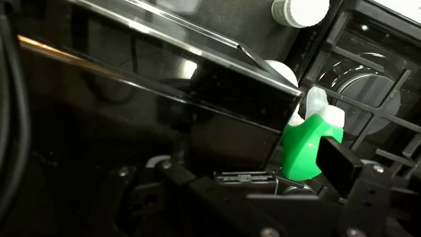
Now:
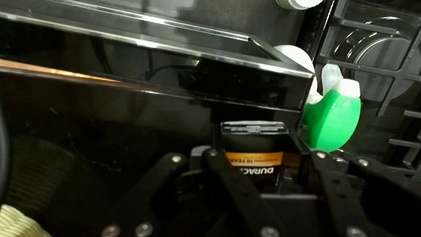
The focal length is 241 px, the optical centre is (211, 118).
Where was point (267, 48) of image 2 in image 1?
[255, 58]
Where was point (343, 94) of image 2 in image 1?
[327, 121]
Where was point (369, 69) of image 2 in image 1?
[351, 101]
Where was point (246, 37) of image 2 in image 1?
[236, 44]
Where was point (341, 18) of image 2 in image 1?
[333, 44]
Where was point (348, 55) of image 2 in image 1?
[333, 84]
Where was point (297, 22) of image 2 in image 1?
[289, 41]
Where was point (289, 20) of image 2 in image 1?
[282, 37]
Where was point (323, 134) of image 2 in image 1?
[299, 160]
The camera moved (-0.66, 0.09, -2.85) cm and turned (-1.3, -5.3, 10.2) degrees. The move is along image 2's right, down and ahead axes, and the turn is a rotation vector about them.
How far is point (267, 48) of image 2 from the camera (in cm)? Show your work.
In image 1: (255, 58)
Lens distortion: small
Without the rotation = (255, 58) rotated by (1.3, 5.3, -10.2) degrees = (267, 42)
Disparity in y = 42 - 48 = -6 px, too small to triangulate
Estimated depth: about 29.2 cm
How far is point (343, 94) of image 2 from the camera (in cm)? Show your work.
In image 1: (327, 121)
Lens distortion: small
Without the rotation = (327, 121) rotated by (1.3, 5.3, -10.2) degrees = (354, 92)
Disparity in x = 354 - 343 = 11 px
Pixels from centre = 354 - 211 = 143 px
Depth = (focal length * move right - pixels from centre * move ahead) / disparity = (241 * (-0.66) - 143 * (-2.85)) / 11 = (-159.06 - (-407.55)) / 11 = 248.49 / 11 = 22.6 cm
